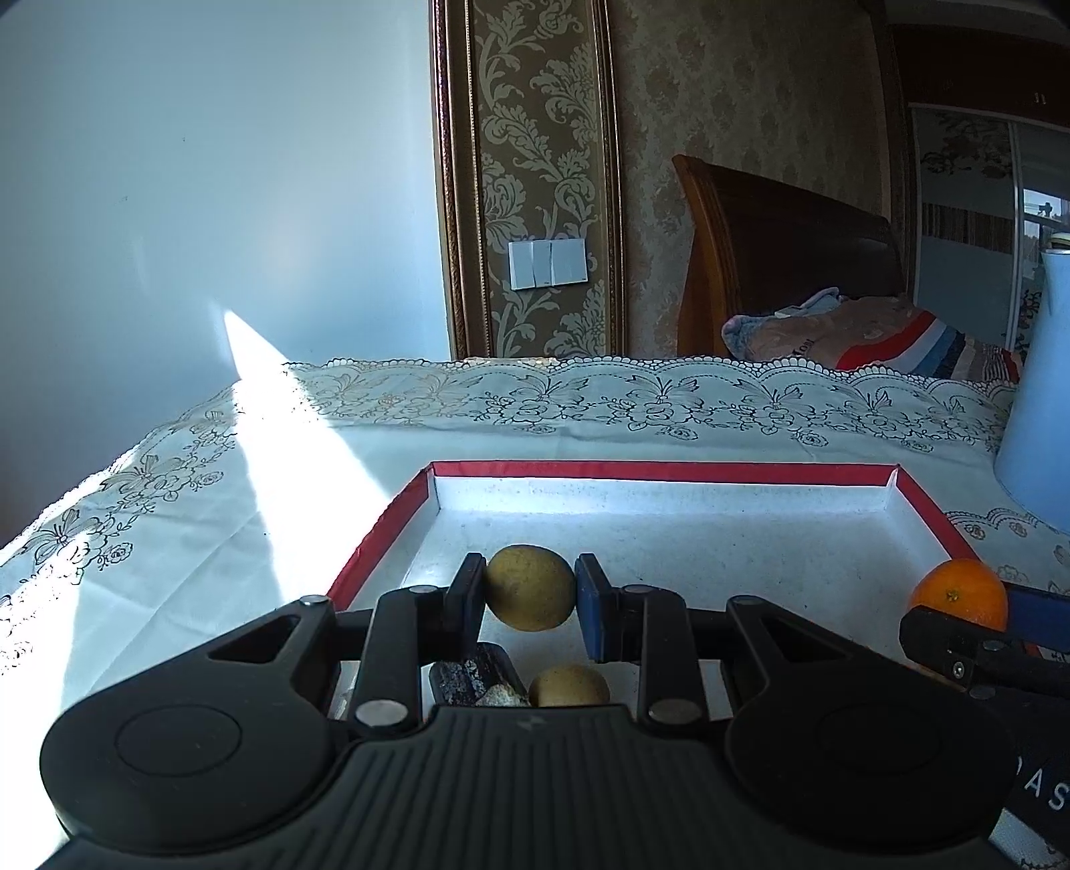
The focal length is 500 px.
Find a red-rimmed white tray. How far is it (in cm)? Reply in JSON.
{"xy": [837, 545], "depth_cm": 25.2}
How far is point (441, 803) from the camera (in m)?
0.043
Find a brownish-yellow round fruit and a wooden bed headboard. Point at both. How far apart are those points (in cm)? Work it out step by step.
Brownish-yellow round fruit: pixel (529, 587), depth ≈ 13.9 cm
Wooden bed headboard: pixel (770, 243), depth ≈ 118.2 cm
Offset across the image ≈ 89.6 cm
Depth offset = 118.2 - 13.9 = 104.3 cm
Total distance = √(offset across the image² + depth offset²) = √(89.6² + 104.3²) = 137.5 cm
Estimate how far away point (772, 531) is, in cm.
27.0
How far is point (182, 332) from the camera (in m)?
0.655
